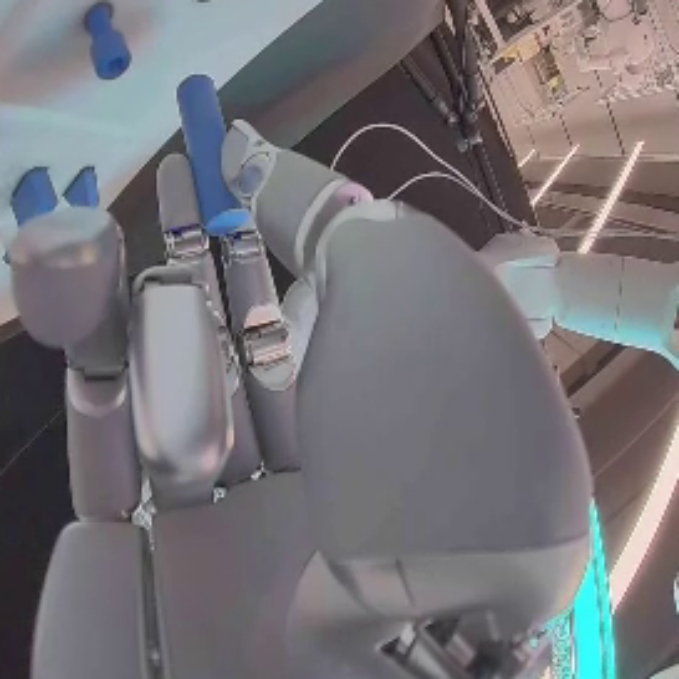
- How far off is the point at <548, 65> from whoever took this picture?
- 98.0in
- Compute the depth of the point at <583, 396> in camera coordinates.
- 118.5in
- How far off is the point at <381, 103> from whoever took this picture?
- 22.5in
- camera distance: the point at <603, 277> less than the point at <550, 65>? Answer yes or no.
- yes
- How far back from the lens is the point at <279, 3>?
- 6.0in
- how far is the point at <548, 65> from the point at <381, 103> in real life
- 129.8in
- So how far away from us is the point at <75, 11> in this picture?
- 2.6in
